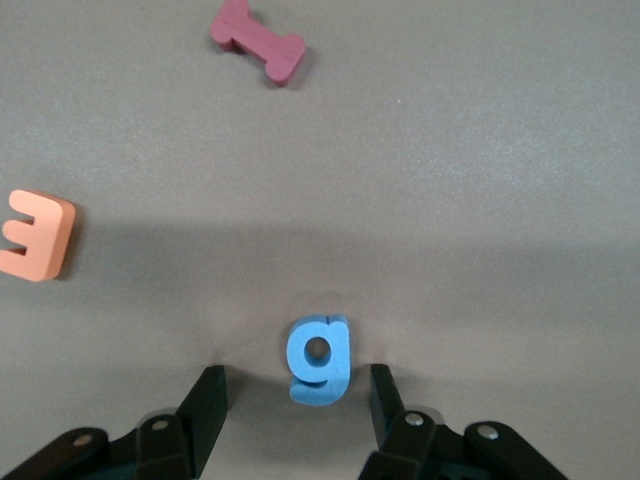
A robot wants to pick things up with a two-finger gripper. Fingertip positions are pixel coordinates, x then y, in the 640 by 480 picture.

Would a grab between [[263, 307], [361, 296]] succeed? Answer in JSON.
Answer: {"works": false, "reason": "slips"}

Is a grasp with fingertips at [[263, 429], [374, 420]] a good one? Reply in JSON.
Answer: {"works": false, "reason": "misses"}

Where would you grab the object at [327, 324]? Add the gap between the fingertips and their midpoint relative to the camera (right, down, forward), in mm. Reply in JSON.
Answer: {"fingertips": [[261, 357], [375, 356]], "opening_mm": 44, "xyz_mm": [-2, 45, 150]}

